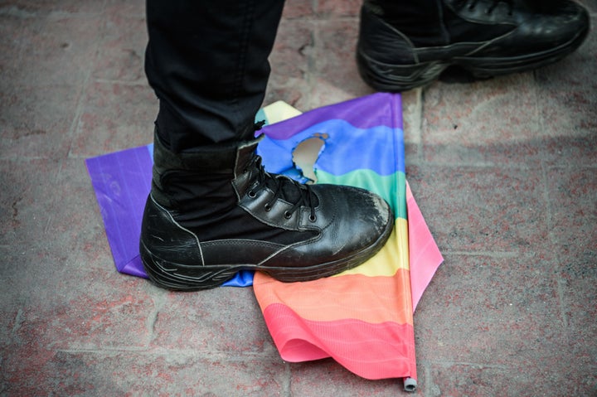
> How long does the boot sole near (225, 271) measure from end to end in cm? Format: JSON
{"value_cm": 28.7}
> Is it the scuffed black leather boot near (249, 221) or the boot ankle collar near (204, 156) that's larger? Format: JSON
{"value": "scuffed black leather boot"}
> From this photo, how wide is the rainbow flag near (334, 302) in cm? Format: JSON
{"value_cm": 32.6}
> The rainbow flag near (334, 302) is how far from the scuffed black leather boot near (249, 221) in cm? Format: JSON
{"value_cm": 13.9}
